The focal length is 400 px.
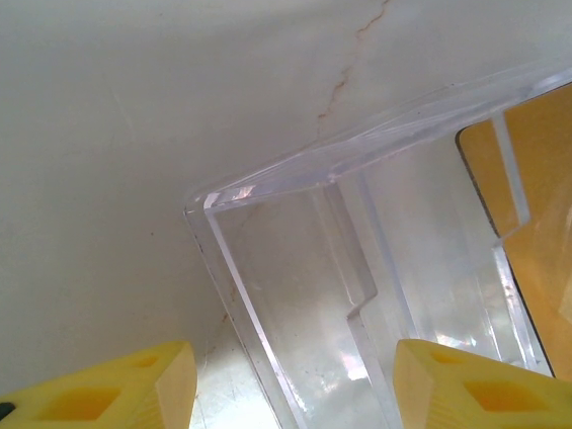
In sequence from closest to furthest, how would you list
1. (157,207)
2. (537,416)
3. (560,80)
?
(537,416) → (157,207) → (560,80)

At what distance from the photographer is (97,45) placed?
91 mm

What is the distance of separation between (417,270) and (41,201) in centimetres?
10.8

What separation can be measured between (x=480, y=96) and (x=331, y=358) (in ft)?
0.329

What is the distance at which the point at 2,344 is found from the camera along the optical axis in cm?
8.8

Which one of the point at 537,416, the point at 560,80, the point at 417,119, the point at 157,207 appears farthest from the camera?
the point at 560,80

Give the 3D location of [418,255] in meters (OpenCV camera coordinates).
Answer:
(0.043, 0.013, 0.129)

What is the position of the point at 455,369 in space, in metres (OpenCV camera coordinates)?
(0.031, 0.029, 0.073)

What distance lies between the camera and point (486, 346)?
0.470 feet

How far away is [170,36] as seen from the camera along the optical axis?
97 mm

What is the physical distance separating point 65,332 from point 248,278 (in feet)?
0.149

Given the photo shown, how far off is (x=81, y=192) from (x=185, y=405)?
5.4 centimetres

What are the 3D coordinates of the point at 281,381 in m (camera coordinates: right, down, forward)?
(-0.001, 0.048, 0.114)

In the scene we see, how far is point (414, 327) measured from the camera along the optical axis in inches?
5.13

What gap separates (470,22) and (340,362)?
0.392 feet

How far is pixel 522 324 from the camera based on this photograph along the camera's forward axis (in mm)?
147

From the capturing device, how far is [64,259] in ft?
0.300

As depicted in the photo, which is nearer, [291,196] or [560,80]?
[291,196]

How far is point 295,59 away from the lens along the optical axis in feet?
0.360

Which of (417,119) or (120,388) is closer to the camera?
(120,388)

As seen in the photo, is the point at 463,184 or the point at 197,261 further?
the point at 463,184

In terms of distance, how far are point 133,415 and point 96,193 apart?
52 mm

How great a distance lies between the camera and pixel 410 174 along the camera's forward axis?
126mm
